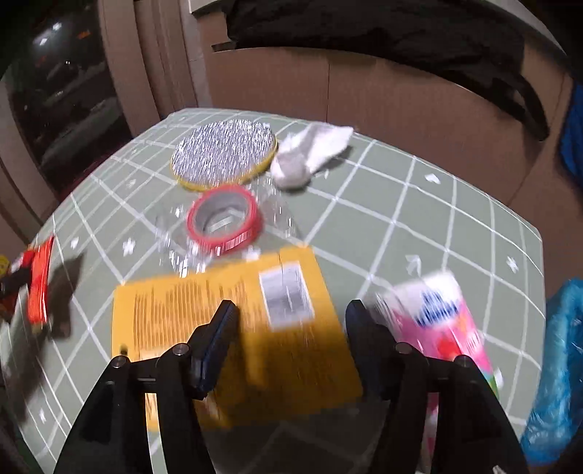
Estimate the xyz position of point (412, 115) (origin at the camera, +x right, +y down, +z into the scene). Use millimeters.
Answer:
(226, -243, 315)

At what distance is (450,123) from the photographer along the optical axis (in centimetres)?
27.1

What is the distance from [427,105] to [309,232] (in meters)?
0.356

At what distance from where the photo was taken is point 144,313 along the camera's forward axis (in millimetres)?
115

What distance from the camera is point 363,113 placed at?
0.385 m

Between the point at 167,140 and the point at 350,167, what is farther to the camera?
the point at 167,140

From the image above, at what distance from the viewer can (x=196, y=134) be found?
0.684 ft

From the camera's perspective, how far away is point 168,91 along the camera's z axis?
551mm

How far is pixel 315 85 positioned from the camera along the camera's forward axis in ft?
1.330

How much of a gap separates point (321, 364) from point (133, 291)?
12.8cm

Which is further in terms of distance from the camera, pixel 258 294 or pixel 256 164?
pixel 256 164

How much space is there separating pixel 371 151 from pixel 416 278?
0.136 m

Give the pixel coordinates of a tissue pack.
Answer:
(445, 321)

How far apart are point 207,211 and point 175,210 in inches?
1.43

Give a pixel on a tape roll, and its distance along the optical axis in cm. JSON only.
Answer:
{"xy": [222, 219], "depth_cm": 16.2}

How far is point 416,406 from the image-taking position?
4.6cm

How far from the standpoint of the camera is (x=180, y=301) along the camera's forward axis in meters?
0.123

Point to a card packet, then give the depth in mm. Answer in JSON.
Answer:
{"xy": [176, 310], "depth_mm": 120}

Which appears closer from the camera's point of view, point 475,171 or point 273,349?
point 273,349

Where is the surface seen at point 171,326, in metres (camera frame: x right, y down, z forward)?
(-0.069, 0.047, 0.113)
